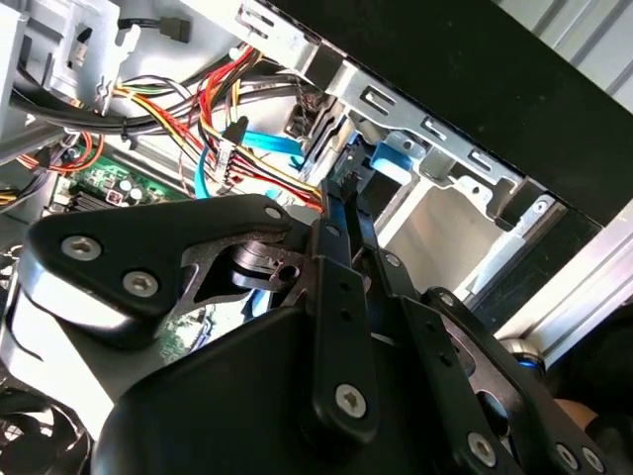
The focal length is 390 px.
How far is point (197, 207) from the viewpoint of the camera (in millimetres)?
97

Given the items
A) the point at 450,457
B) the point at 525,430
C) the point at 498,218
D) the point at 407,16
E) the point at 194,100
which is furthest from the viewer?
the point at 194,100

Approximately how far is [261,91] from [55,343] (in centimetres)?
18.5

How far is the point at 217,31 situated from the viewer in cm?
27.1

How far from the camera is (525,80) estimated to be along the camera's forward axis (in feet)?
0.42

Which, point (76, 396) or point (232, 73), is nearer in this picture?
point (76, 396)

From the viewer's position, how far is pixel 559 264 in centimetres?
16.0

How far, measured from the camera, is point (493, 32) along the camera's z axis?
0.394 ft

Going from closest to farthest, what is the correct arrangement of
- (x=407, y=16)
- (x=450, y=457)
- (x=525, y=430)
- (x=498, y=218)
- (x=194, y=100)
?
1. (x=450, y=457)
2. (x=525, y=430)
3. (x=407, y=16)
4. (x=498, y=218)
5. (x=194, y=100)

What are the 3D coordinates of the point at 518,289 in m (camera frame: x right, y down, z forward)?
(0.087, 0.023, 0.166)

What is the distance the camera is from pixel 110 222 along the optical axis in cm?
7.9

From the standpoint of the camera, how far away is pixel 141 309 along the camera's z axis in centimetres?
6.7

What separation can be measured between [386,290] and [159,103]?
0.24 m

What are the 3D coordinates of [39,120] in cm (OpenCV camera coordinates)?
(-17.6, -7.3, 24.6)

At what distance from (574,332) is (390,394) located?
0.43m

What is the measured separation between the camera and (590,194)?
0.15m

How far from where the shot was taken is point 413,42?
12.0 centimetres

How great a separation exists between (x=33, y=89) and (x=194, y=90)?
4.32 inches

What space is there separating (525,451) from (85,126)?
261mm

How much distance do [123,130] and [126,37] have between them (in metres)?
0.06

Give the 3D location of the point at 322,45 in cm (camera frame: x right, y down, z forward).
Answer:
(0.2, -6.1, 12.5)

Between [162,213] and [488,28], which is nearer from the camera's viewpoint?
[162,213]

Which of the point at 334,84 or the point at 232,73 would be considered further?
the point at 232,73
